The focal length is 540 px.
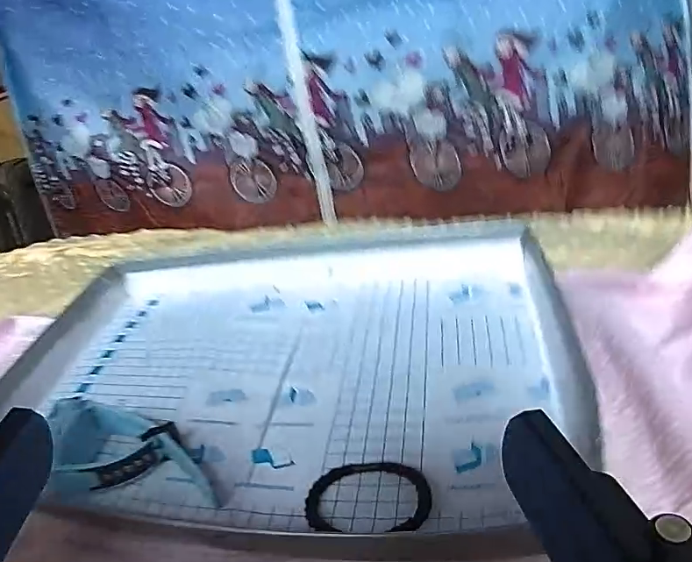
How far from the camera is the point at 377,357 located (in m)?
0.331

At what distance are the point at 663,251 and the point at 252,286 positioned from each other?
337 millimetres

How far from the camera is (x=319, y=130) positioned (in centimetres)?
99.1

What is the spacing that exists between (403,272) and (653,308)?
0.616 feet

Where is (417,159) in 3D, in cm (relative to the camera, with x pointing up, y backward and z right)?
(22.5, -98.4, 13.5)

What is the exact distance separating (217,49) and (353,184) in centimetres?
37.6

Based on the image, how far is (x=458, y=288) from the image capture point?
38.3 cm

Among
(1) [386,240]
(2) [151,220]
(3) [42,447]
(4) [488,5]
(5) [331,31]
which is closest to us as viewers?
(3) [42,447]

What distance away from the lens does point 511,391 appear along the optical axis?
286 mm

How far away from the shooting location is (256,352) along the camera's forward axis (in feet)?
1.161

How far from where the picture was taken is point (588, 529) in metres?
0.073

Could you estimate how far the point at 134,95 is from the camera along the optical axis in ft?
3.369

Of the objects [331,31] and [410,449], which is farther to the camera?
[331,31]

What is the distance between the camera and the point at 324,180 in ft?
3.434

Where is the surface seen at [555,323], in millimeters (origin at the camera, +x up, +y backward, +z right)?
(-26, -301, 124)

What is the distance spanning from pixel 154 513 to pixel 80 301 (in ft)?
0.739

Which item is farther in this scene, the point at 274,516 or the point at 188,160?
the point at 188,160

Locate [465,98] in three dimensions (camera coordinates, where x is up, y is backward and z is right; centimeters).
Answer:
(32.1, -90.9, 21.9)

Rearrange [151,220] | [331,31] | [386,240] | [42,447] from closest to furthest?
[42,447], [386,240], [331,31], [151,220]

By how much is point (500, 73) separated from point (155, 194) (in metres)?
0.761

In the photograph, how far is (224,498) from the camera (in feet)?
0.822

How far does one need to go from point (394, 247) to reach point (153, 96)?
830 millimetres

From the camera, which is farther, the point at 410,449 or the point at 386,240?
the point at 386,240
